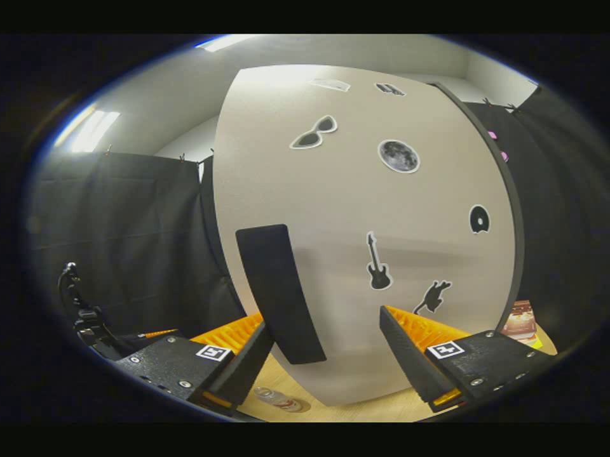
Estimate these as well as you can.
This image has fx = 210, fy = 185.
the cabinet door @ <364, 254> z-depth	15.6 centimetres
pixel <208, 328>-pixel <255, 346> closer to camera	pixel <255, 346>
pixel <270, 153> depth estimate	16.9 centimetres
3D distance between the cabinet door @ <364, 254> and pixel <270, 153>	12.9 centimetres
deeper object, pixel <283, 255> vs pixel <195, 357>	pixel <283, 255>
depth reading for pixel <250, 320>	12.4 centimetres
